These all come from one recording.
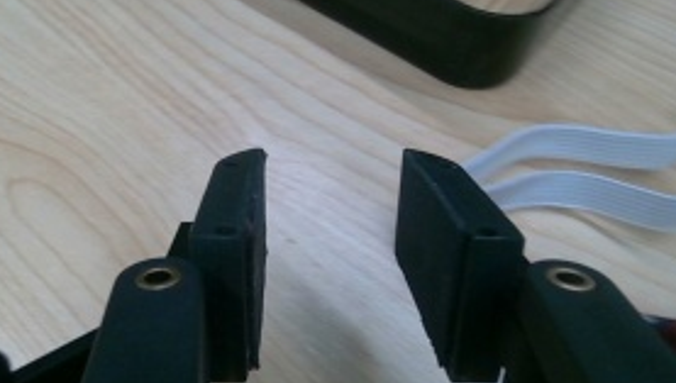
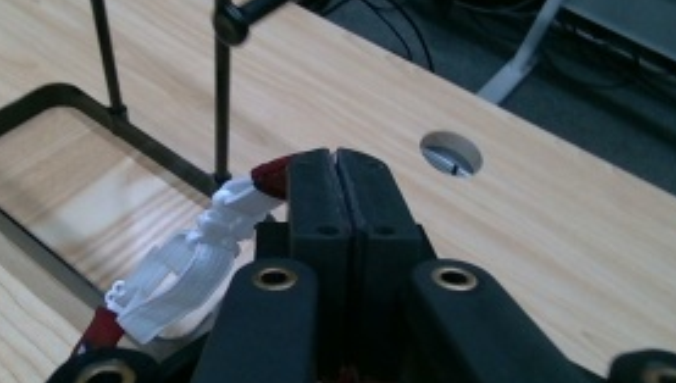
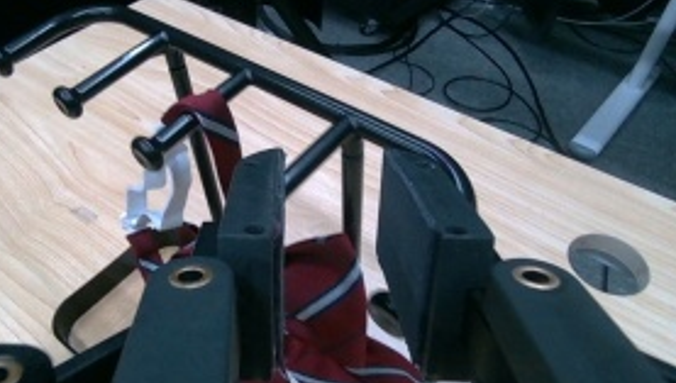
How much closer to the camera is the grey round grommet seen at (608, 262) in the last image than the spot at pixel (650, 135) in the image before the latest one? 128.2 centimetres.
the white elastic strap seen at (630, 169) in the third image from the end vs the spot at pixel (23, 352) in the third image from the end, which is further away The white elastic strap seen at (630, 169) in the third image from the end.
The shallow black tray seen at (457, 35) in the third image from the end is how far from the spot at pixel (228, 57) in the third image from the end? 7.3 centimetres.
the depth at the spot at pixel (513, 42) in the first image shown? 15.6 centimetres.
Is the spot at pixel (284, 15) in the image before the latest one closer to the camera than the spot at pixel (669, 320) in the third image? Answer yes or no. No.
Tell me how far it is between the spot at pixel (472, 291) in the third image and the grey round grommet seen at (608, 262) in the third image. 34.8 centimetres.
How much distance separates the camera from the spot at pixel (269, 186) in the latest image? 8.8 centimetres.
